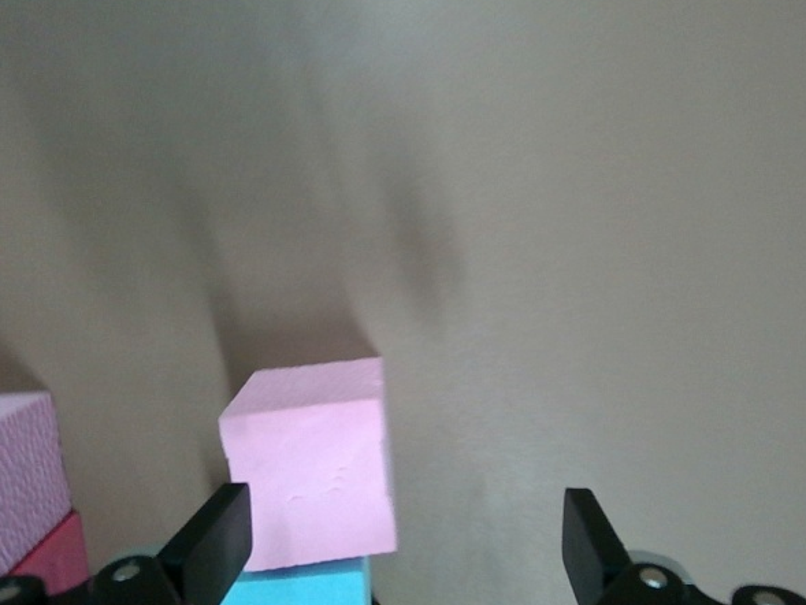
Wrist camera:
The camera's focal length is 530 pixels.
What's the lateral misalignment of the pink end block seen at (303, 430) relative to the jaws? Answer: left: 1.6 inches
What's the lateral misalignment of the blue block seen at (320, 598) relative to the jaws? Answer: left: 1.4 inches
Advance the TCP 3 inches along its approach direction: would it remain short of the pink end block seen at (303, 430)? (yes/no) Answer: no
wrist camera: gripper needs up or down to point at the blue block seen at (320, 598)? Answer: down
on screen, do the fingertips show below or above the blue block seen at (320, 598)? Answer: above
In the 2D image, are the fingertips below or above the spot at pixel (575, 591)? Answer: above
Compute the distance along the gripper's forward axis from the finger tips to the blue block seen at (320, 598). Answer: 1.3 inches
